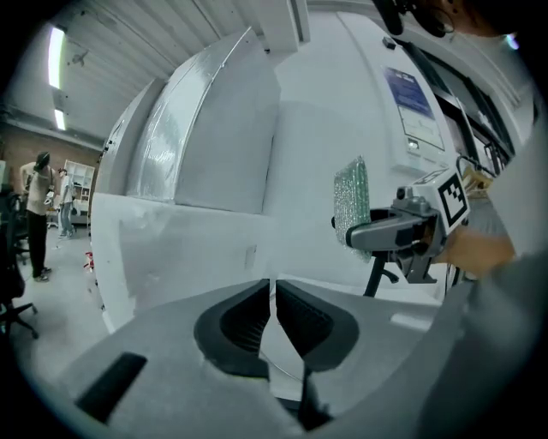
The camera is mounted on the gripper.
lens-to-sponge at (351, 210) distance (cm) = 14.5
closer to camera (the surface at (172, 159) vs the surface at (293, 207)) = surface at (172, 159)
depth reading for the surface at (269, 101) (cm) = 45.4
